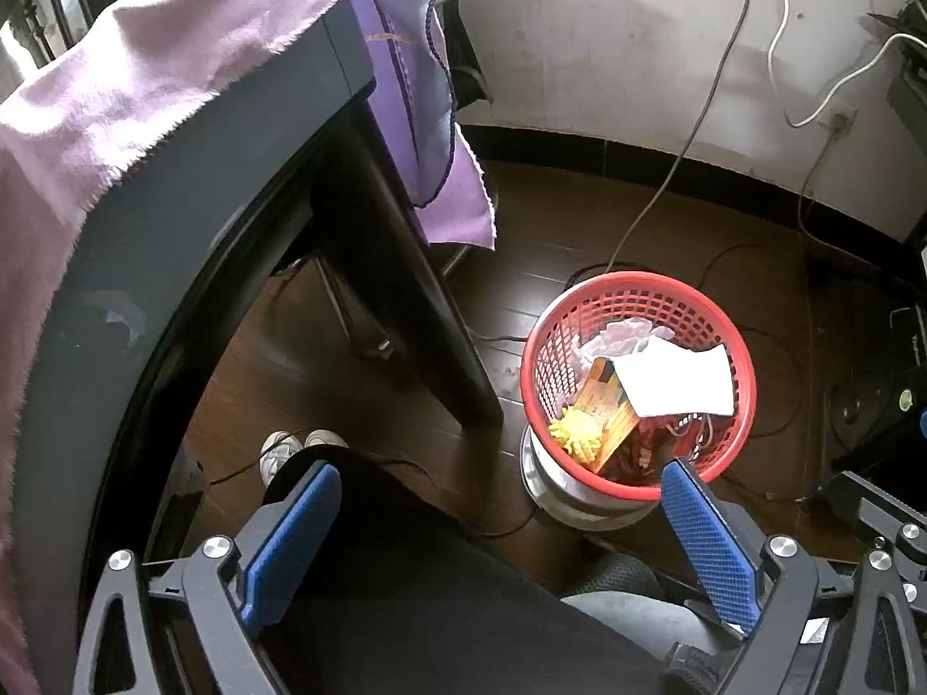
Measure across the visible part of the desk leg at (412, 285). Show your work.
Actual span ~ 7.9 cm
Endpoints: (366, 309), (438, 273)
Apparent span = sqrt((438 - 366)**2 + (309 - 273)**2) = 80 px
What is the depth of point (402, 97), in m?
0.21
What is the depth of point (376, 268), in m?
0.32
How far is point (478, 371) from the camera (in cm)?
57.6
